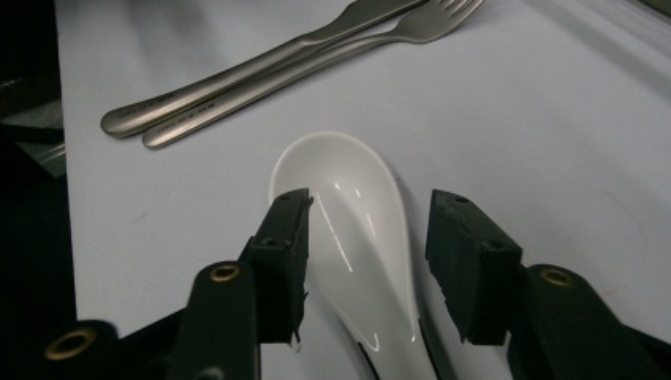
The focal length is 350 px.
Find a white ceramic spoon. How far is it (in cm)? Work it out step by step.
Pixel: (360, 271)
Edges: (313, 284), (407, 239)
Span in the image = √((407 - 313)² + (284 - 239)²) = 104 px
Actual span ≈ 3.6 cm
Distance = focal length × actual span / span in the image = 350 × 3.6 / 104 = 12.1 cm
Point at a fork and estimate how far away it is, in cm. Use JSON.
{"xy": [439, 16], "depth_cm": 16.5}
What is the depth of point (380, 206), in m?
0.13
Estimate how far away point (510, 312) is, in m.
0.07
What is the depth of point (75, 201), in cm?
15.5
